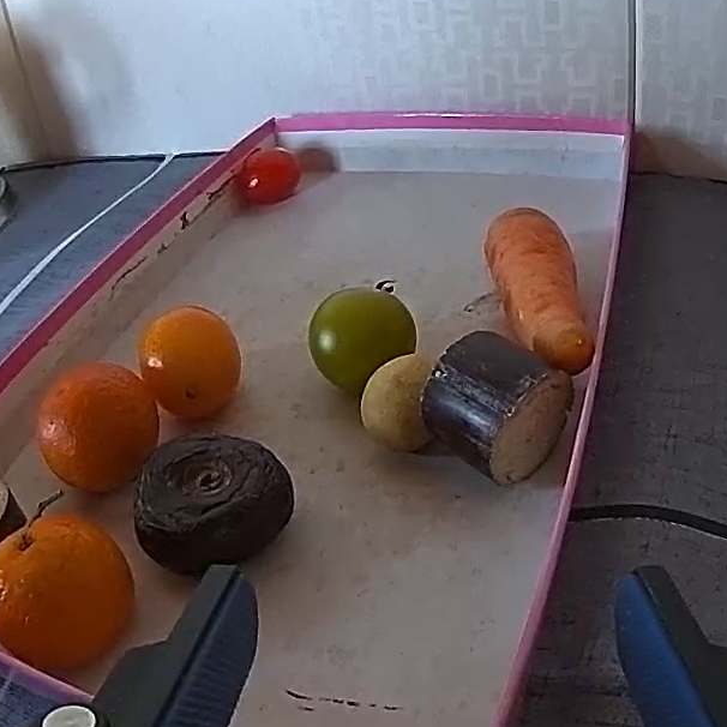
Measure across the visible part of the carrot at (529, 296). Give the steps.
Actual size: about 2.4 cm
Endpoints: (503, 306), (576, 279)
Size in the image = sqrt((576 - 503)^2 + (306 - 279)^2) = 78 px
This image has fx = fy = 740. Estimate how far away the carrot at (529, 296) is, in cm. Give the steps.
Distance = focal length * actual size / size in the image = 740 * 2.4 / 78 = 22.8 cm
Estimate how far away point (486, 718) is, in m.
0.149
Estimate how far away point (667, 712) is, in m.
0.086
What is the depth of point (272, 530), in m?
0.180
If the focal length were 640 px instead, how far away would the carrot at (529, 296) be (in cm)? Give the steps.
Distance = focal length * actual size / size in the image = 640 * 2.4 / 78 = 19.7 cm
